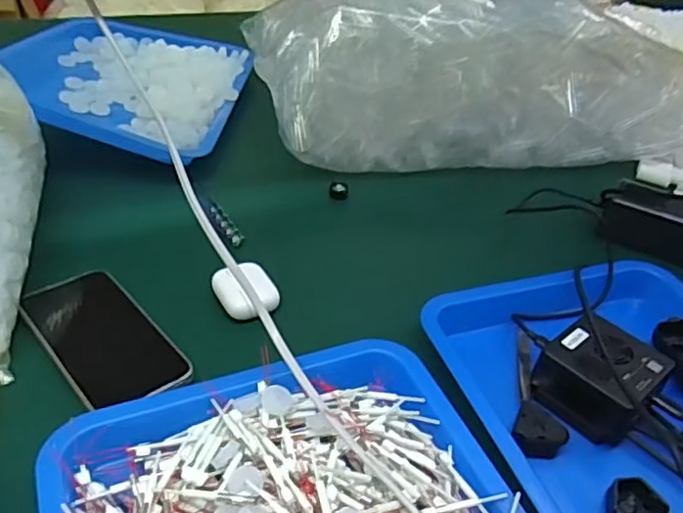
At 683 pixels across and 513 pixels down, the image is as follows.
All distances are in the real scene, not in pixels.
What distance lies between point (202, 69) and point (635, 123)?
570 mm

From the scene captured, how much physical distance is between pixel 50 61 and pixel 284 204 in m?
0.403

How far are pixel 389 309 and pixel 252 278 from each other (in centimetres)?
12.5

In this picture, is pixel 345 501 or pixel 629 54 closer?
pixel 345 501

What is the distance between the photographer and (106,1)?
2396mm

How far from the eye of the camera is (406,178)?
0.738 metres

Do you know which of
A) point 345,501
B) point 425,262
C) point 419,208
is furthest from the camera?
point 419,208

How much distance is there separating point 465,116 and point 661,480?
46.0cm

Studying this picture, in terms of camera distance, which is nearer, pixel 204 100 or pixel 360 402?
pixel 360 402

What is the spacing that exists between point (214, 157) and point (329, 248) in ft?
0.628

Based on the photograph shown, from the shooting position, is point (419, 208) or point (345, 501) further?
point (419, 208)

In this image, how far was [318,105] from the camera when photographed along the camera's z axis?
0.682 m

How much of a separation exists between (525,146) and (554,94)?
2.58 inches

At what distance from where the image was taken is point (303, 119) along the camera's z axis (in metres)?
0.677

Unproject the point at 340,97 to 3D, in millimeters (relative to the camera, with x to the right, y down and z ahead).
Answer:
(-1, -172, 680)

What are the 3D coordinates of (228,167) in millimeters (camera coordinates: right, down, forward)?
(-125, -98, 697)

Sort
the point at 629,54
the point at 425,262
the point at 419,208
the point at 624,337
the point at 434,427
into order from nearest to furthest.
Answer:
the point at 434,427, the point at 624,337, the point at 425,262, the point at 419,208, the point at 629,54

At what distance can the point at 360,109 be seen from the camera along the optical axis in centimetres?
68.5

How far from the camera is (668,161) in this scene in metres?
0.790

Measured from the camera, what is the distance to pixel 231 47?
93.2 cm

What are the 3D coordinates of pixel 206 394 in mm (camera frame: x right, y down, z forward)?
(-93, 95, 420)

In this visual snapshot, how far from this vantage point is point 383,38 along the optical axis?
734 millimetres

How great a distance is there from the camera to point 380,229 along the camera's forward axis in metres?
0.647
